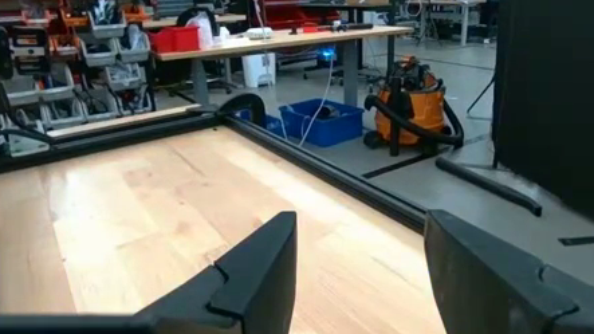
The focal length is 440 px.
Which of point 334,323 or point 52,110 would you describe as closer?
point 334,323

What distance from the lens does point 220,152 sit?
659 mm

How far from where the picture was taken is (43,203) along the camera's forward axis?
52.6 centimetres

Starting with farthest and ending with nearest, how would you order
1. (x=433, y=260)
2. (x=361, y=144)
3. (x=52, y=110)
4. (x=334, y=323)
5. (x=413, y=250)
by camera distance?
(x=361, y=144)
(x=52, y=110)
(x=413, y=250)
(x=334, y=323)
(x=433, y=260)

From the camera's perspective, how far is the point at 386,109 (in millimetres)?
2422

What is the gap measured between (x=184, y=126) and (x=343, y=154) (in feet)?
6.510

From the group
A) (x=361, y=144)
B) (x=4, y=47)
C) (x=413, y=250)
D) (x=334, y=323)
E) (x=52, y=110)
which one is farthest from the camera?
(x=361, y=144)

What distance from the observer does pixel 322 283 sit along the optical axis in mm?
366

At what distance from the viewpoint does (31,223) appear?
48.4 cm

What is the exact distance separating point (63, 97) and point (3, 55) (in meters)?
1.710

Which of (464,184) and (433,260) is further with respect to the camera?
(464,184)

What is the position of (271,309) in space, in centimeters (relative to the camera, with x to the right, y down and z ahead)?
(-0.4, 2.4, 7.5)

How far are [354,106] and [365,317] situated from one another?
274.1 cm

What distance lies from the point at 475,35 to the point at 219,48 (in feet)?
12.091

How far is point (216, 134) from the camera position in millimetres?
731

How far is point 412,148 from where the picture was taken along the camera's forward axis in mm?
2652

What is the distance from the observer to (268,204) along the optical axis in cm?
49.9

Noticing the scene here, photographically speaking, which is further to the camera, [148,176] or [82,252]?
[148,176]

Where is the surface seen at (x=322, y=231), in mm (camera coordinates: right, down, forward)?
(27, 65, 441)

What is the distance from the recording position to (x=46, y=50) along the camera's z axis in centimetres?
54.8

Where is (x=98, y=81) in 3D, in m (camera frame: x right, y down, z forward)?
(-0.930, -0.405, 2.060)

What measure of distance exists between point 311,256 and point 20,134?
528 millimetres
